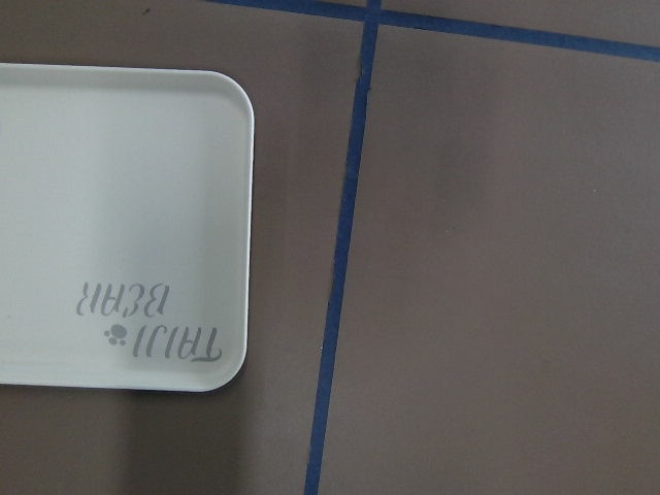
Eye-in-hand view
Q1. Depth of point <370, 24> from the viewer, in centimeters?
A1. 34.2 centimeters

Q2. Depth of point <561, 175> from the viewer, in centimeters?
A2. 35.0 centimeters

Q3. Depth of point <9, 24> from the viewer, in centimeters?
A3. 33.6 centimeters

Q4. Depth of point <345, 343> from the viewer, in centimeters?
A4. 35.1 centimeters

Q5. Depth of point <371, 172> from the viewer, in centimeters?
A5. 34.6 centimeters

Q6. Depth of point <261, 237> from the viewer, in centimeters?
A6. 34.6 centimeters

